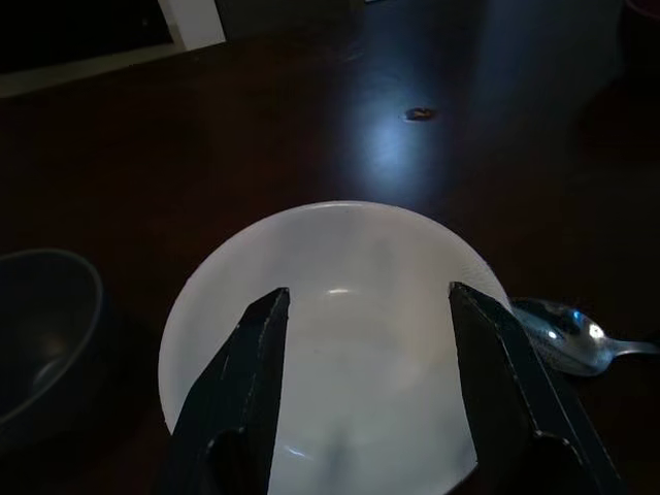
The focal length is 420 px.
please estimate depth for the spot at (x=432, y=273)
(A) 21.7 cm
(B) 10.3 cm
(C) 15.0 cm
(A)
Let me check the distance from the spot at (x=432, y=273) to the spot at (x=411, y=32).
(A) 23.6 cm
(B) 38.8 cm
(B)
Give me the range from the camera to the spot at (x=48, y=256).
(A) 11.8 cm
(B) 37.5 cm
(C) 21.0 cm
(C)
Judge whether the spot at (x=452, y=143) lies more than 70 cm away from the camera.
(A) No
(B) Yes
(A)
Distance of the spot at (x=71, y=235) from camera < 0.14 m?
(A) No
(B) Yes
(A)
